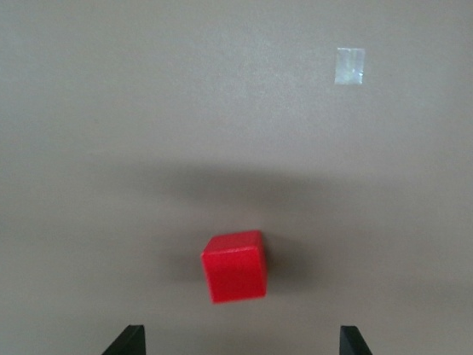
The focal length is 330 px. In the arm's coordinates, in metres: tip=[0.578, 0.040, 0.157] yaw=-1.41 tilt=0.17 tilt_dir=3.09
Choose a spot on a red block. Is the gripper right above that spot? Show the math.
Red block: at (234, 267)
Where the gripper would land: (258, 240)
Error right in the picture: about -0.020 m
Error up in the picture: about -0.019 m
Picture right, in the arm's axes = (cos(yaw), sin(yaw)) = (cos(-1.41), sin(-1.41)) = (0.160, -0.987)
Picture up, in the arm's axes = (-sin(yaw), cos(yaw)) = (0.987, 0.160)
Move = error right * picture right + error up * picture up = -0.020 * (0.160, -0.987) + (-0.019) * (0.987, 0.160) = (-0.022, 0.017) m
Target = tip + move = (0.578, 0.040) + (-0.022, 0.017) = (0.556, 0.057) m
Distance to move = sqrt((-0.022)^2 + 0.017^2) = 0.028 m
Lined up (within 0.02 m)? 0.028 >= 0.02, so no
